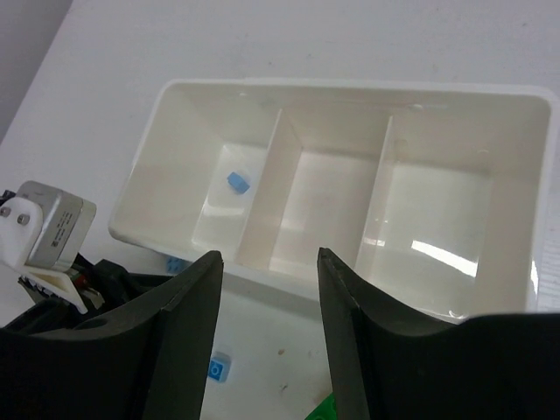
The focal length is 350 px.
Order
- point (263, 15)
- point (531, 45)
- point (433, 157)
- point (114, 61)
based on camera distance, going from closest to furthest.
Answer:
point (433, 157) < point (531, 45) < point (263, 15) < point (114, 61)

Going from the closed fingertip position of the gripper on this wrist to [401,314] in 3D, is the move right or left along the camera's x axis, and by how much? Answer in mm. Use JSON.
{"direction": "right", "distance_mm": 33}

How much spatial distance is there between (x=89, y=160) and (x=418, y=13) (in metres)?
0.413

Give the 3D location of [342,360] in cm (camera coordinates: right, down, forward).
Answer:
(1.6, 3.9, 9.1)

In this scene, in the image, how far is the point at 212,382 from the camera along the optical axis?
0.299 metres

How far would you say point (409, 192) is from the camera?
0.283 m

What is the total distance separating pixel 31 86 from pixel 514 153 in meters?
0.647

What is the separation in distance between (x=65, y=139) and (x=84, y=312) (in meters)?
0.362

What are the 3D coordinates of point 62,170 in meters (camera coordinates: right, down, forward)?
(-0.289, -0.056, 0.452)

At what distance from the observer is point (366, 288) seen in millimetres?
99

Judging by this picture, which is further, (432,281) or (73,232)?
(432,281)

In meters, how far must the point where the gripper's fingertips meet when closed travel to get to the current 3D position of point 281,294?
0.160

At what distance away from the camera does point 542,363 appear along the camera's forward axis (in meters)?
0.031

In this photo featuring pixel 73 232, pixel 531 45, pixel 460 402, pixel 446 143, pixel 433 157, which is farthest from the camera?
pixel 531 45

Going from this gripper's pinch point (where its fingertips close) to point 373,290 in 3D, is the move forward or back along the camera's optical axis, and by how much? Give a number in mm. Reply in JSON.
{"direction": "back", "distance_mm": 52}

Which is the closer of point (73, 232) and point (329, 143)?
point (73, 232)

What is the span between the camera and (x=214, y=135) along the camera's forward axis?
1.148 feet

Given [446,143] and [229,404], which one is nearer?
[446,143]

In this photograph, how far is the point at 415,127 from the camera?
0.236m

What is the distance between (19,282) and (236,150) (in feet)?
0.701

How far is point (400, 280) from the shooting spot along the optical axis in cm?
26.7

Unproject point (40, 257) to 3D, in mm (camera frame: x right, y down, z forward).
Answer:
(-124, 23, 175)

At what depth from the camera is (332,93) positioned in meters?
0.234

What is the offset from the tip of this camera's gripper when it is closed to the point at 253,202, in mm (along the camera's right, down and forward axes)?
(-16, -27, 113)

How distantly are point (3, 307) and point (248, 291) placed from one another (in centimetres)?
32.9

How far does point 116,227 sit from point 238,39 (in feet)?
0.877

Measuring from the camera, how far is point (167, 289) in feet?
0.330
